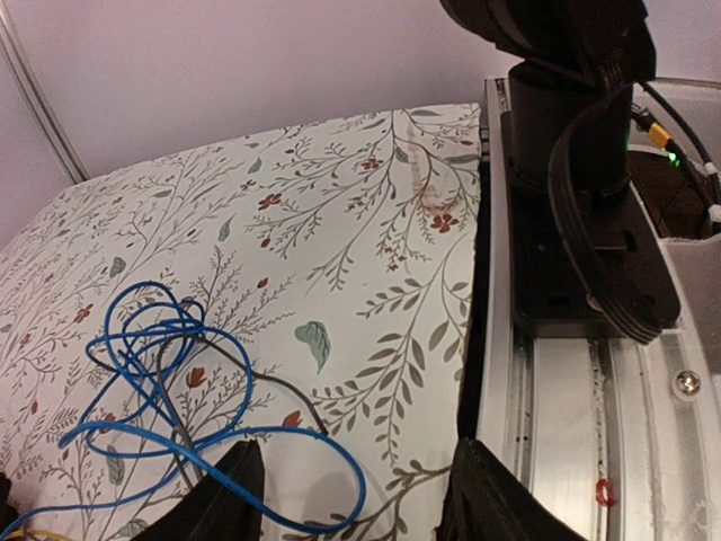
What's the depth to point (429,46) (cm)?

34.5cm

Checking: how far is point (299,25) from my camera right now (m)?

0.358m

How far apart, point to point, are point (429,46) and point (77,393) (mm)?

415mm

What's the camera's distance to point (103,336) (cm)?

19.8cm

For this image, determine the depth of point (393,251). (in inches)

7.5in

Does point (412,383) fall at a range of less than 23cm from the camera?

yes

